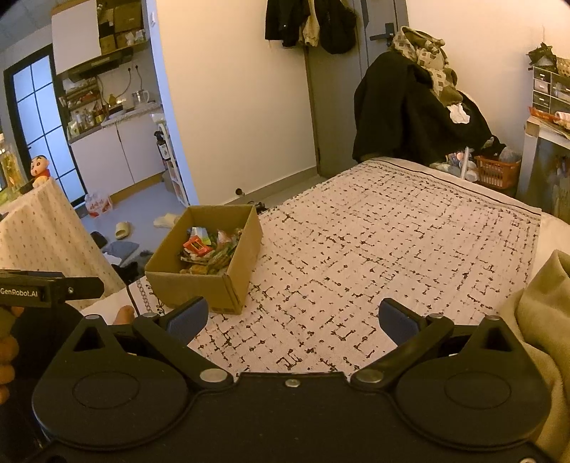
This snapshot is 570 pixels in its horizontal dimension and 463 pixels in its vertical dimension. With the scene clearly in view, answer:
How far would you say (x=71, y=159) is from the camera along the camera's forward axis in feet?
6.488

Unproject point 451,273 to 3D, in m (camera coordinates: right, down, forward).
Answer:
(0.260, 0.064, 0.378)

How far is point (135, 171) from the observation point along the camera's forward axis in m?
2.130

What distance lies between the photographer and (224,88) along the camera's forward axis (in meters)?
1.263

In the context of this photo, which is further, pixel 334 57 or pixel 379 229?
pixel 334 57

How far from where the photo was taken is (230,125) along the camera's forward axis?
1383mm

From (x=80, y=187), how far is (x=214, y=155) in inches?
78.01

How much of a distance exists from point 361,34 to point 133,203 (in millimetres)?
2090

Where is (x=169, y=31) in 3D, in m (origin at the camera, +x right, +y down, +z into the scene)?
(-0.617, -1.011, 0.927)

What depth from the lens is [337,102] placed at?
1.471 meters

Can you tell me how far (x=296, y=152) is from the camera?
68.36 inches

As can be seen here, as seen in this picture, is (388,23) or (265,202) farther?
(265,202)

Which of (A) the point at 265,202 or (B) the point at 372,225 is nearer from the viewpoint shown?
(B) the point at 372,225

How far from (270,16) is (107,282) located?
5.051ft

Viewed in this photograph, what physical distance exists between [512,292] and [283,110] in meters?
1.565

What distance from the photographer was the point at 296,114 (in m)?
1.612

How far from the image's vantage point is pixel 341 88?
1391 millimetres

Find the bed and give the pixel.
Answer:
(373, 256)
